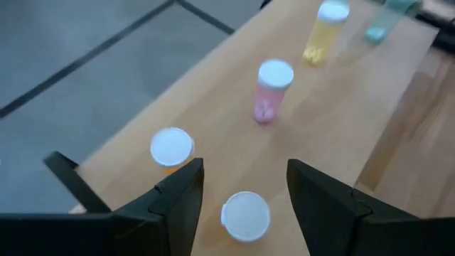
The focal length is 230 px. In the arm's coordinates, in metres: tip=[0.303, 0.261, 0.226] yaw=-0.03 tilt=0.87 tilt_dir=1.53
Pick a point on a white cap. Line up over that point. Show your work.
White cap: at (245, 210)
Spot straight below the gripper: (246, 187)
Gap right in the picture ≈ -0.001 m
Gap up in the picture ≈ -0.013 m
Picture right, in the arm's axes = (cos(yaw), sin(yaw)) = (cos(-0.03), sin(-0.03)) = (1.000, -0.030)
Picture up, in the arm's axes = (-sin(yaw), cos(yaw)) = (0.030, 1.000)
Move = gap right × picture right + gap up × picture up = -0.001 × (1.000, -0.030) + (-0.013) × (0.030, 1.000) = (-0.001, -0.013) m
Goal = tip + move = (0.303, 0.261) + (-0.001, -0.013) = (0.302, 0.248) m
Length of the move = √((-0.001)² + (-0.013)²) = 0.013 m
Lined up to begin with (within 0.02 m)? 0.013 < 0.02, so yes
